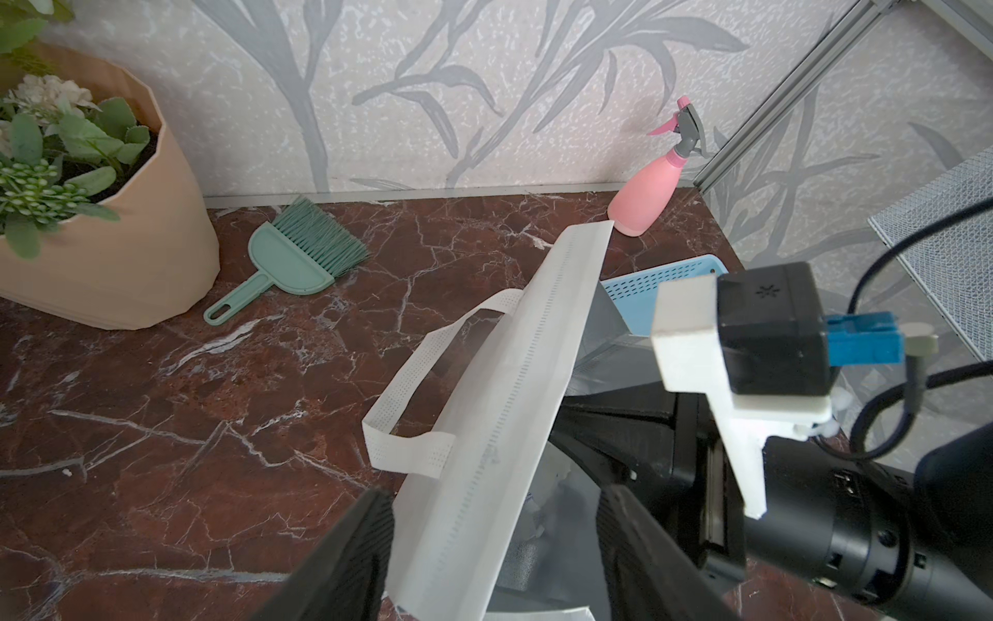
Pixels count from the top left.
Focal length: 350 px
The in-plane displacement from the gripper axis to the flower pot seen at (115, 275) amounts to 32.8 cm left and 2.3 cm down.
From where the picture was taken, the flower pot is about 30.0 cm away.
